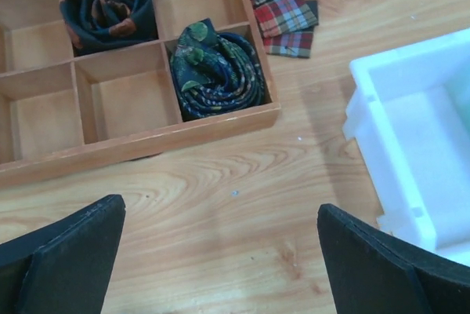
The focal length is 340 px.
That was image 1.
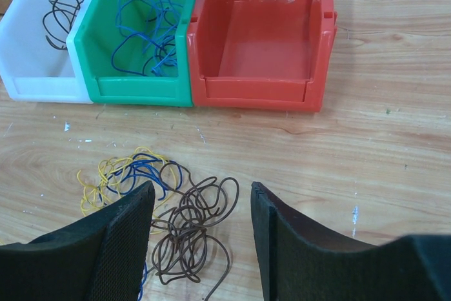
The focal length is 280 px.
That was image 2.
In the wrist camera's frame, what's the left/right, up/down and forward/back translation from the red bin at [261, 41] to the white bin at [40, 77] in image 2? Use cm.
left by 25.7, down by 4.1, forward by 0.0
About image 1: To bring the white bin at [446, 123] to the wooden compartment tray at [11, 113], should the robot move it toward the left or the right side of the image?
left
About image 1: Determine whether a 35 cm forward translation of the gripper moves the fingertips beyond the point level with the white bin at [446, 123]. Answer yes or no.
yes
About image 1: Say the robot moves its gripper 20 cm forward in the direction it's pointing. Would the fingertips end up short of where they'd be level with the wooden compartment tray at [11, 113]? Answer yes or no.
no
